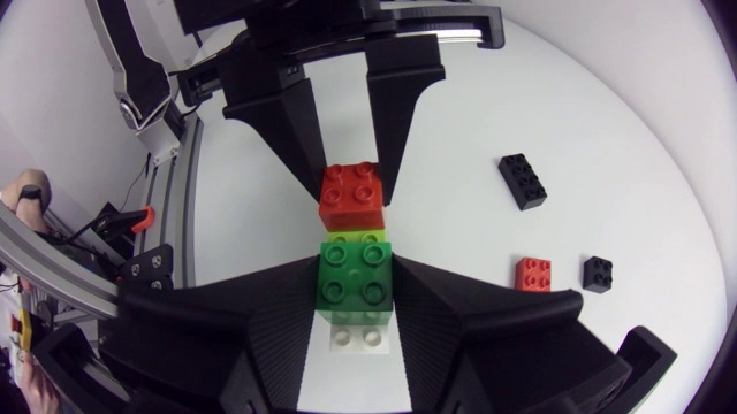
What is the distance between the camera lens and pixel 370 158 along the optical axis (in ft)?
1.02

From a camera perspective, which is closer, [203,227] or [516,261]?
[516,261]

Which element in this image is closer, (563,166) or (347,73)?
(563,166)

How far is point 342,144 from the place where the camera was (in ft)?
1.08

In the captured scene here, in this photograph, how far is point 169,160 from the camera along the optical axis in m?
0.31

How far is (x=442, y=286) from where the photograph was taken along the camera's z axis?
0.06m

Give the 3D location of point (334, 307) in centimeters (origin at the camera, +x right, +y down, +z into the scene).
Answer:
(-1.0, 4.6, 9.9)

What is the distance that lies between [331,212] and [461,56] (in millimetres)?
471

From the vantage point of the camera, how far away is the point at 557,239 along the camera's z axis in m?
0.22

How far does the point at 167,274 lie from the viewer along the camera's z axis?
0.659 ft

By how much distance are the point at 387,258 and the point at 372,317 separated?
1.09 inches

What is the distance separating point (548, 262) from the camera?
18.6 cm

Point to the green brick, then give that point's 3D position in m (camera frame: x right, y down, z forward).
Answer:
(355,274), at (-0.001, 0.033, 0.105)

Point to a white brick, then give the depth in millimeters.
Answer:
(364,337), 117 millimeters

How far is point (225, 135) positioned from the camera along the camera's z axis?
1.252ft

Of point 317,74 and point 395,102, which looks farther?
point 317,74

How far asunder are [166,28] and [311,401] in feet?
10.08

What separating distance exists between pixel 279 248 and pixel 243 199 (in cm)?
8.8

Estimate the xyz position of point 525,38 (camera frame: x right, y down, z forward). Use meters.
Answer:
(0.445, -0.414, 0.501)
